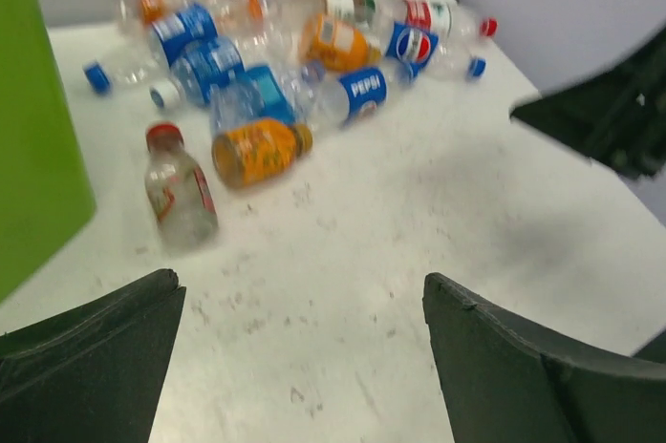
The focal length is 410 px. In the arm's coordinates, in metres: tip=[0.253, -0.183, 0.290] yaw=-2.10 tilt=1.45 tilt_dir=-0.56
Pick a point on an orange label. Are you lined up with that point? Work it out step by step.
Orange label: at (264, 140)
Where the gripper would land if lowered vertically: (238, 405)
Offset right in the picture ≈ -0.006 m (measured parallel to the ground, though from here the point appears right of the landing spot)
Offset up in the picture ≈ 0.265 m
Picture right, in the arm's axes = (cos(yaw), sin(yaw)) = (cos(-2.10), sin(-2.10)) = (-0.505, -0.863)
Picture up, in the arm's axes = (-sin(yaw), cos(yaw)) = (0.863, -0.505)
Move = offset right × picture right + offset up × picture up = -0.006 × (-0.505, -0.863) + 0.265 × (0.863, -0.505) = (0.232, -0.129) m
Goal = tip + move = (0.253, -0.183) + (0.232, -0.129) = (0.485, -0.312) m
Distance to move = √(0.232² + (-0.129)²) = 0.265 m
Lined up (within 0.02 m)? 0.265 ≥ 0.02, so no
